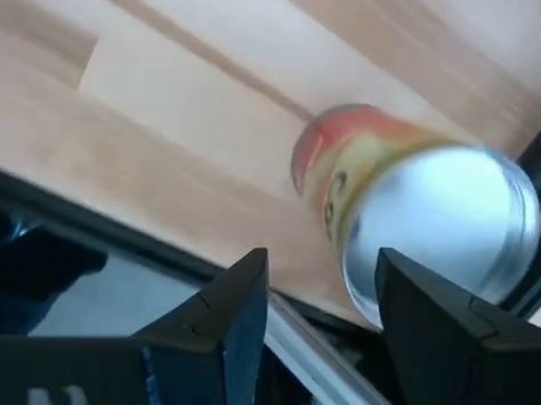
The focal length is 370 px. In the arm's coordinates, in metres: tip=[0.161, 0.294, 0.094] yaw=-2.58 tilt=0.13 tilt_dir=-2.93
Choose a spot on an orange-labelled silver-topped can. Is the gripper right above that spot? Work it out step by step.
Orange-labelled silver-topped can: at (419, 211)
Going straight down, the gripper lands at: (283, 159)
Offset right in the image ≈ 0.038 m
Offset up in the image ≈ 0.006 m (as if seen from straight overhead; perspective puts the point's pixel below the landing spot)
Image right, in the arm's axes = (cos(yaw), sin(yaw)) = (cos(-2.58), sin(-2.58)) = (-0.846, -0.533)
Image up, in the arm's axes = (-sin(yaw), cos(yaw)) = (0.533, -0.846)
Move = offset right · image right + offset up · image up = 0.038 · (-0.846, -0.533) + 0.006 · (0.533, -0.846) = (-0.029, -0.025) m
New position = tip + move = (0.161, 0.294) + (-0.029, -0.025) = (0.132, 0.269) m
Distance to move = √((-0.029)² + (-0.025)²) = 0.038 m
Lined up (within 0.02 m)? 0.038 ≥ 0.02, so no
